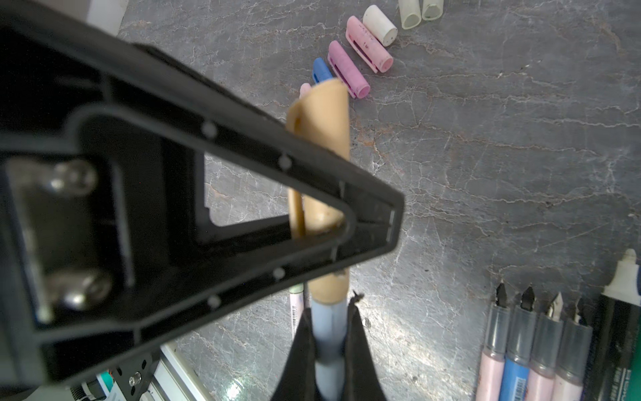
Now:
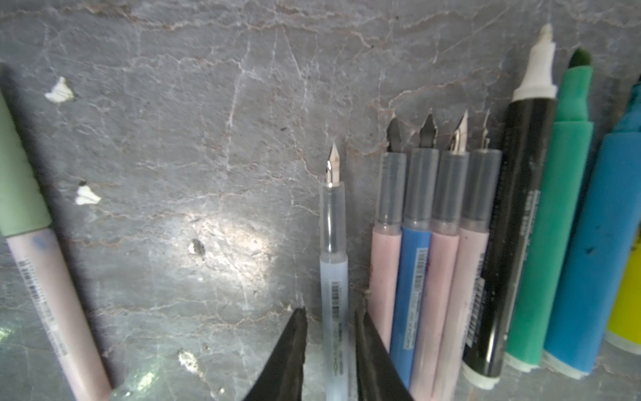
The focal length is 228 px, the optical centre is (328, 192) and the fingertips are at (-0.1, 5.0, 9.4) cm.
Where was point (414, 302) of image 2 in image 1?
out of view
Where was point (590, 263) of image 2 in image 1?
out of view
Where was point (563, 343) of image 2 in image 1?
out of view
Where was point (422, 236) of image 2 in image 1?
[521, 369]
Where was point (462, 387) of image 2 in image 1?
out of view
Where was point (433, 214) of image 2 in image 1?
[531, 356]
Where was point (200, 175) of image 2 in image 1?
[376, 284]
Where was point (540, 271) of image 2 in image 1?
out of view
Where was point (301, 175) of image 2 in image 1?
[435, 299]
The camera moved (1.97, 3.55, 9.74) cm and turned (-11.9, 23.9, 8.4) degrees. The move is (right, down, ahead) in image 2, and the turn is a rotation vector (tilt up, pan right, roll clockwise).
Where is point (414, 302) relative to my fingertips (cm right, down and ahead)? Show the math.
Match in image 1: out of view, so can't triangulate
Estimated depth: about 9.4 cm
Right of the camera: about 3.5 cm
Down from the camera: about 4.2 cm
From the fingertips = (right, down, depth) - fingertips = (3.5, 4.2, 9.4) - (-0.1, 5.0, 9.4) = (3.6, -0.8, 0.0) cm
Between the fingers? maybe
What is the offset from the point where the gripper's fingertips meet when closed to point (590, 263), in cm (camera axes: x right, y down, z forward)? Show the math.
Match in image 1: out of view, so can't triangulate
Estimated depth: about 9.3 cm
Right of the camera: about 10.7 cm
Down from the camera: about 2.7 cm
From the fingertips = (right, down, depth) - fingertips = (10.7, 2.7, 9.3) - (-0.1, 5.0, 9.4) = (10.8, -2.3, -0.1) cm
Between the fingers? no
